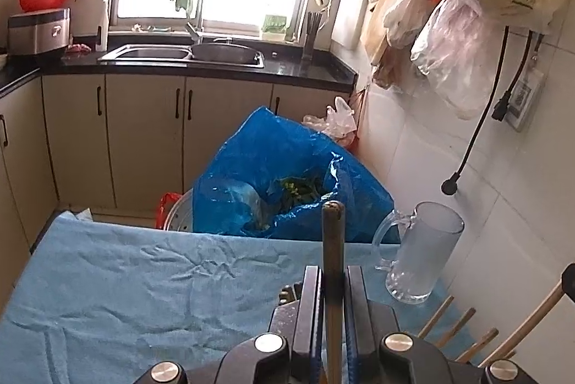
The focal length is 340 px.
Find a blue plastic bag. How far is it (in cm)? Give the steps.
Pixel: (237, 196)
Edge pixels: (207, 168), (378, 181)
Size in pixels = √((378 - 207)² + (181 - 168)²) = 171 px
Actual size ≈ 40.2 cm
Distance = focal length · actual size / size in pixels = 340 · 40.2 / 171 = 79.9 cm
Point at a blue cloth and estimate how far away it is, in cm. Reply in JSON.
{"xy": [105, 303], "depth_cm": 36.6}
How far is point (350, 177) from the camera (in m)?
0.748
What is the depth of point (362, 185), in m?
0.781
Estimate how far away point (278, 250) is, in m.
0.556
